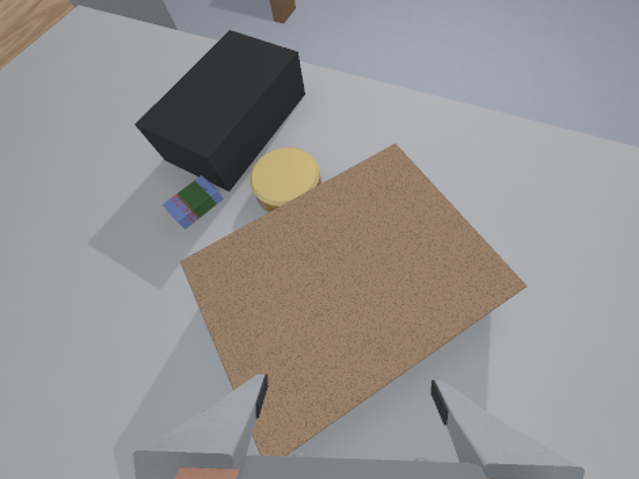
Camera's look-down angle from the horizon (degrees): 66
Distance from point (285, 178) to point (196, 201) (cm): 11.3
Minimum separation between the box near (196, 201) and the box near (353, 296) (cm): 8.4
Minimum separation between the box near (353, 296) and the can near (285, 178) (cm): 2.2
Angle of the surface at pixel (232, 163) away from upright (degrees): 0
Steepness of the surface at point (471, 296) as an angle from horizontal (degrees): 0
